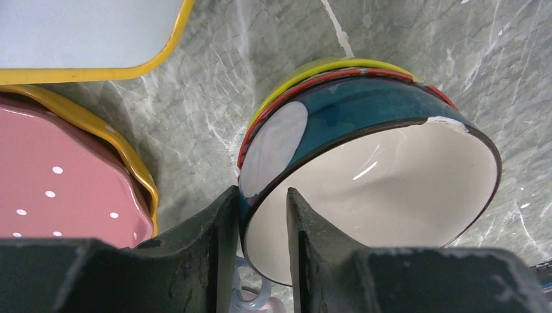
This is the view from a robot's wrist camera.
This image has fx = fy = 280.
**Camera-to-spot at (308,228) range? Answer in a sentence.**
The range from the camera to the spot at (308,228) is 0.088 m.

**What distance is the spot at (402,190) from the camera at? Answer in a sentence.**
From the look of it, the spot at (402,190) is 0.152 m from the camera.

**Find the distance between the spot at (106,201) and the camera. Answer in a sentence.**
The estimated depth of the spot at (106,201) from the camera is 0.210 m.

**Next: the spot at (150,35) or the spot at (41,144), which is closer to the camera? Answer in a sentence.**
Looking at the spot at (150,35) and the spot at (41,144), what sits nearer the lens is the spot at (150,35).

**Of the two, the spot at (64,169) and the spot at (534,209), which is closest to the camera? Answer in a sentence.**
Of the spot at (64,169) and the spot at (534,209), the camera is closer to the spot at (64,169).

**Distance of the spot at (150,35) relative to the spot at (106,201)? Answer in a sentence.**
The direct distance between the spot at (106,201) and the spot at (150,35) works out to 0.138 m.

